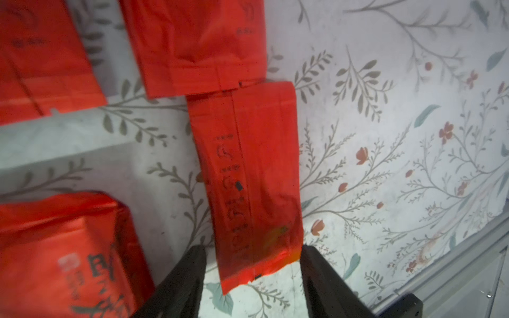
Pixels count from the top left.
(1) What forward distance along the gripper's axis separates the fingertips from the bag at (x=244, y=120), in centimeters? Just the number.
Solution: 1.6
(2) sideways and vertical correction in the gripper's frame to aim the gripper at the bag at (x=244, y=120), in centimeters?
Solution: 0.4 to the left; 6.5 up
